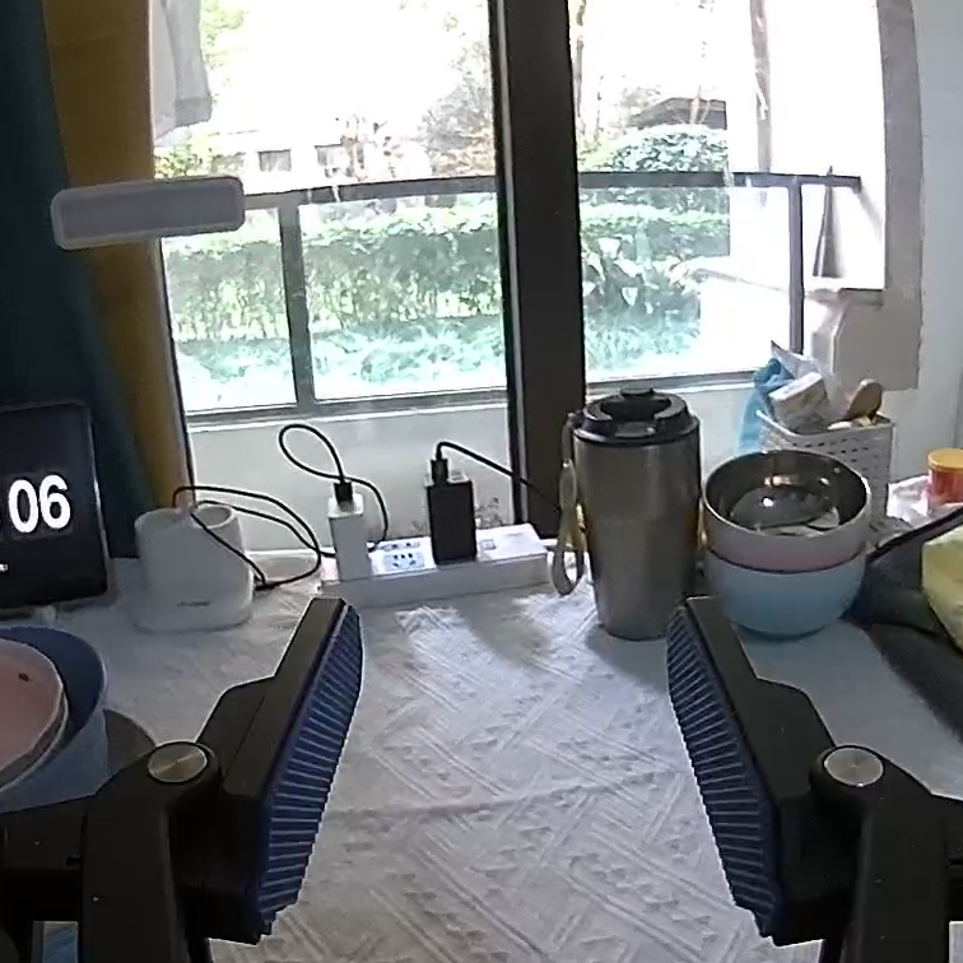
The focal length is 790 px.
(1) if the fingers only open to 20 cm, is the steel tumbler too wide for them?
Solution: no
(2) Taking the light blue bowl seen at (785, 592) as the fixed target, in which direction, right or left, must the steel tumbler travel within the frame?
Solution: right
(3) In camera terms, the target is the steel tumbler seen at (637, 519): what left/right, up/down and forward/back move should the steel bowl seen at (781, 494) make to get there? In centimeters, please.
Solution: 11.0 to the left / 1.1 down / 2.7 back
